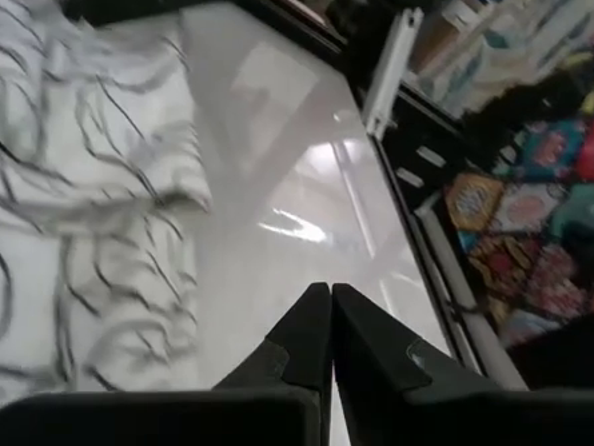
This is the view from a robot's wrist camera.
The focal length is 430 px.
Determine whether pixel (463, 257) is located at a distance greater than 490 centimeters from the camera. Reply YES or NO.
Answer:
NO
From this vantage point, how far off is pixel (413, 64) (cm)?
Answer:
Roughly 341.6 centimeters from the viewpoint.
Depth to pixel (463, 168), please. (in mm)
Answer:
Around 624 millimeters.
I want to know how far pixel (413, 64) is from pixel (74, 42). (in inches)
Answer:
Around 140.1 inches.
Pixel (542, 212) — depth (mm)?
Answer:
Pixel (542, 212) sits about 2079 millimeters away.
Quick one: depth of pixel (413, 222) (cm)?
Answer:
36.1 centimeters from the camera.
